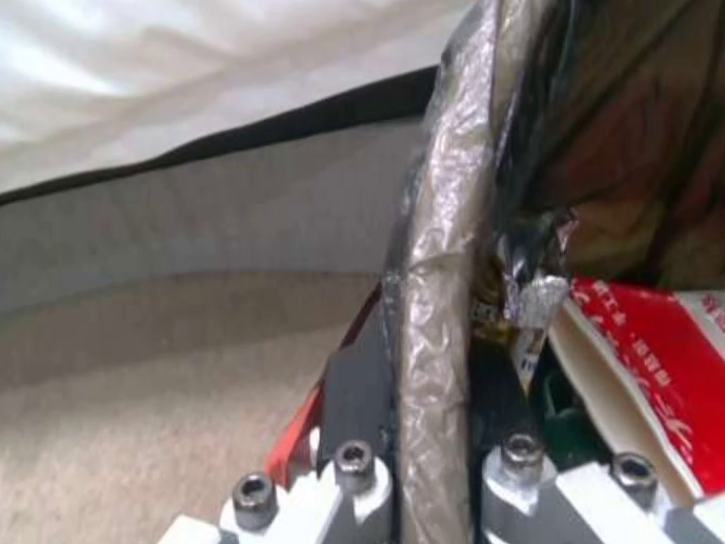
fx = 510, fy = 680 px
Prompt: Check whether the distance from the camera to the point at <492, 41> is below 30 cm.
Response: Yes

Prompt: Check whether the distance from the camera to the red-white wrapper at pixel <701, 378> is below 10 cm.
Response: No

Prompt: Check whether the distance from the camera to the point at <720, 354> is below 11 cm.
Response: No

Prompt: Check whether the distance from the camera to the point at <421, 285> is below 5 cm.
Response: No

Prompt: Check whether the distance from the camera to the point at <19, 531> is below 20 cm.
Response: No

